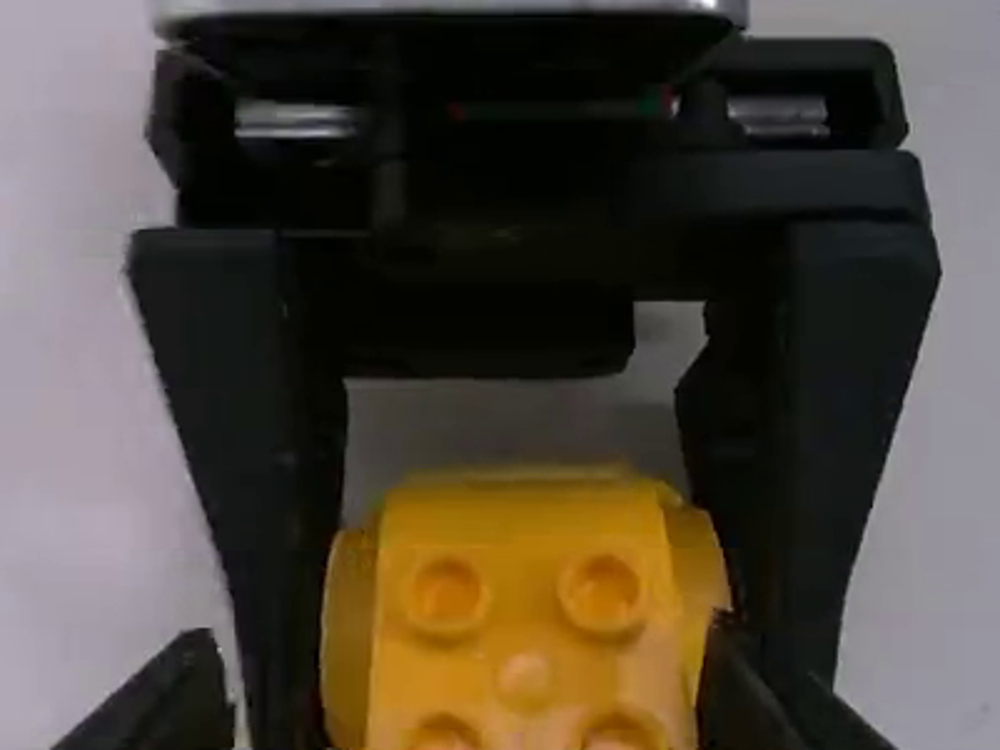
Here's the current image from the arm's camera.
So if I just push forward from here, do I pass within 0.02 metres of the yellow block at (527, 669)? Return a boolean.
true
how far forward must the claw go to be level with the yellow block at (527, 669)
about 0.007 metres
